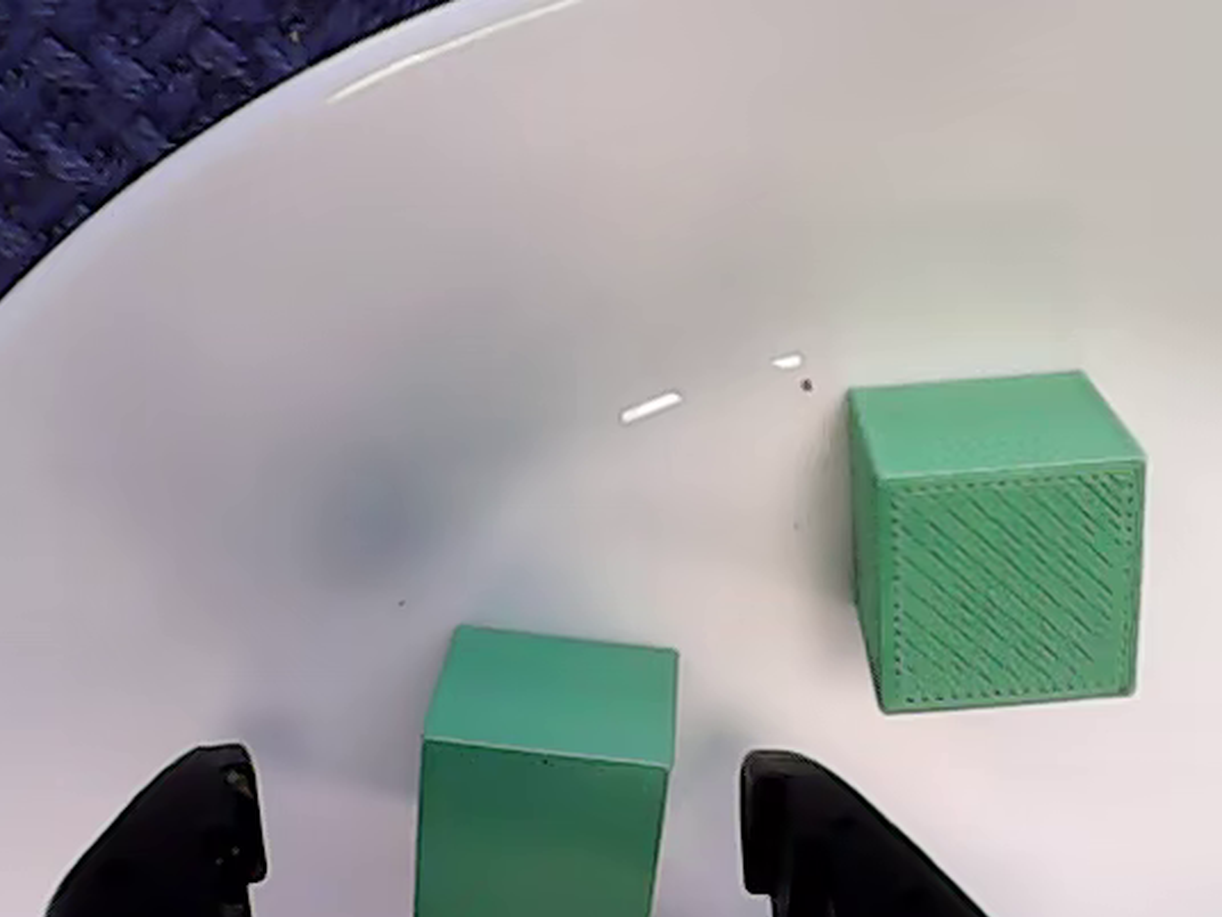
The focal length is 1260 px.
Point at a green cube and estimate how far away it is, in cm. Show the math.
Position in the image: (550, 731)
Edges: (423, 779), (663, 807)
Size in pixels = √((663 - 423)² + (807 - 779)²) = 242 px
Actual size ≈ 1.9 cm
Distance = focal length · actual size / size in pixels = 1260 · 1.9 / 242 = 9.9 cm
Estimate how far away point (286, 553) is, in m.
0.11
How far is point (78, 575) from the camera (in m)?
0.11
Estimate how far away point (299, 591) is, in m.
0.12
